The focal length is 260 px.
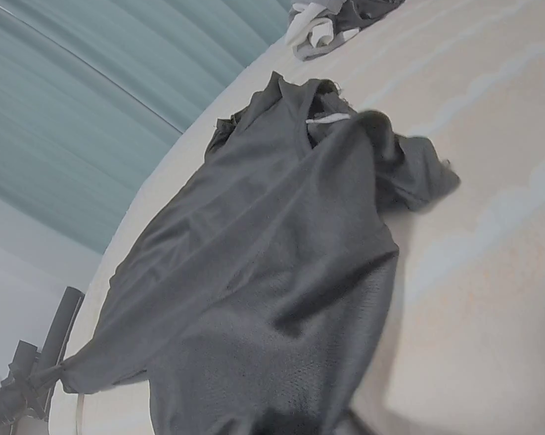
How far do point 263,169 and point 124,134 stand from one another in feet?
6.131

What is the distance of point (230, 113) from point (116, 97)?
56.71 inches

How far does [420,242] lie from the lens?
0.316 ft

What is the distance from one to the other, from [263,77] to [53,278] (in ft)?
8.452

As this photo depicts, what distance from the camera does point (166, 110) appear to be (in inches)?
64.71

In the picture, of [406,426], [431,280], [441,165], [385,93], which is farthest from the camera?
[385,93]

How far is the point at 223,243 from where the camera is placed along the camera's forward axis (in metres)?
0.225

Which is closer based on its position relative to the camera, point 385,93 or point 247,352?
point 247,352

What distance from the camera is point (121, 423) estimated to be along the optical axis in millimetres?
189

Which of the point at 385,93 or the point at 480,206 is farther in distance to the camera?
the point at 385,93

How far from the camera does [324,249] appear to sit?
132 millimetres

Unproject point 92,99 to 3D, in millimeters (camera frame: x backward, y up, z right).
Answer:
(-1531, 856, -1211)

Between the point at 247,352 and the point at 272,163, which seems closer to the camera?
the point at 247,352

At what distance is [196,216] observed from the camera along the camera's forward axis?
34.9cm

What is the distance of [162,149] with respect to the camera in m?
1.824

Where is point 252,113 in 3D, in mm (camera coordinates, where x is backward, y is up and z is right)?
(-361, 147, -28)

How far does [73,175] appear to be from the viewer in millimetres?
1858

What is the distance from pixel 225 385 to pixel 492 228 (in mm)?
156

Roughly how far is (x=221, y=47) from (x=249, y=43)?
16.3cm

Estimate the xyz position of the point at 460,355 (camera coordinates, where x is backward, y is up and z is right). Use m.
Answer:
(-0.061, -0.041, 0.060)

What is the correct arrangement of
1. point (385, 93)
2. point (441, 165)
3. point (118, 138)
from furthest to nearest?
point (118, 138)
point (385, 93)
point (441, 165)

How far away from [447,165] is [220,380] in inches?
6.79

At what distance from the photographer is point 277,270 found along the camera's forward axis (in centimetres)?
15.0
